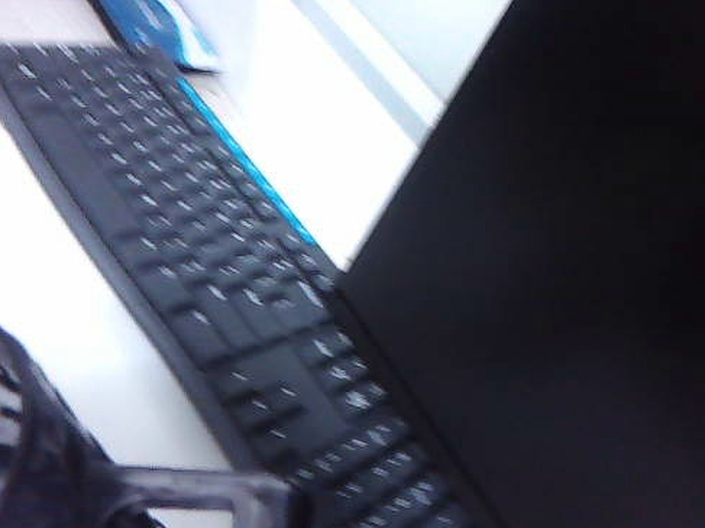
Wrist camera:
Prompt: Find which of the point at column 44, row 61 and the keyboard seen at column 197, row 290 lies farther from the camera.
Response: The point at column 44, row 61 is further.

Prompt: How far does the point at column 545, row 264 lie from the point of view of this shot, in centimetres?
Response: It's about 23 cm away.

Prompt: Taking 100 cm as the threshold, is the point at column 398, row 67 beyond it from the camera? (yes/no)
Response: no

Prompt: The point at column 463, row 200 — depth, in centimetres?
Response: I'd say 25 cm.

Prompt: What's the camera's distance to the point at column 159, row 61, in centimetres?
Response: Roughly 53 cm from the viewpoint.

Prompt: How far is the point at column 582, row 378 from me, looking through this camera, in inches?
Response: 9 in or so.

